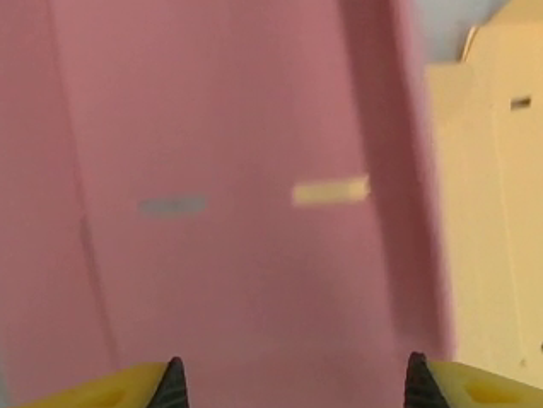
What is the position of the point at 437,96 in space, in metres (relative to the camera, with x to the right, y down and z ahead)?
(0.077, -0.050, 0.304)

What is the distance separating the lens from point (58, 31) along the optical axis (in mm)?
188

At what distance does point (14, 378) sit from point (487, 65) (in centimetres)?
28.4

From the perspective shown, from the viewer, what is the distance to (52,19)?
18.7 cm

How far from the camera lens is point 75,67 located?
0.190 m

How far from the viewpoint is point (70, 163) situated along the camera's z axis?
19.1 cm

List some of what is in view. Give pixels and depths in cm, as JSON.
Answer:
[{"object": "pink paper box", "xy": [87, 41], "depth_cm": 18.9}]

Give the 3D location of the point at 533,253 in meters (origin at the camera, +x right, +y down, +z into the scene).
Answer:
(0.153, 0.029, 0.392)

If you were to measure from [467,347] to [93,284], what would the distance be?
0.217 m

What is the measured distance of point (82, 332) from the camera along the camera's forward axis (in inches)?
7.61

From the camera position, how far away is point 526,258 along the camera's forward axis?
1.275 feet

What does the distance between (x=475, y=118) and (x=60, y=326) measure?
250 mm

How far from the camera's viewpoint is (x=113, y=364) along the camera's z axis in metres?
0.199

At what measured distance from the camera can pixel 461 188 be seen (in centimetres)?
34.4
